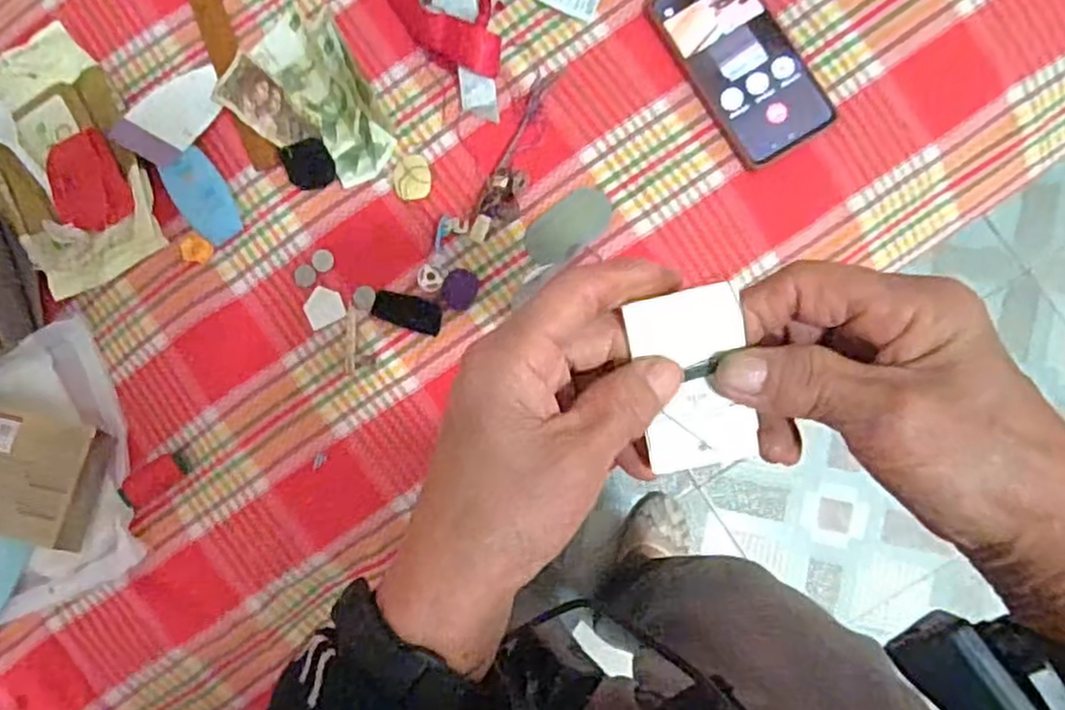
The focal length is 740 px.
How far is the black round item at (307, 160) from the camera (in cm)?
60.7
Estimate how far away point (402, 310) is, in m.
0.601
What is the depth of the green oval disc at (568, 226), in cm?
59.8
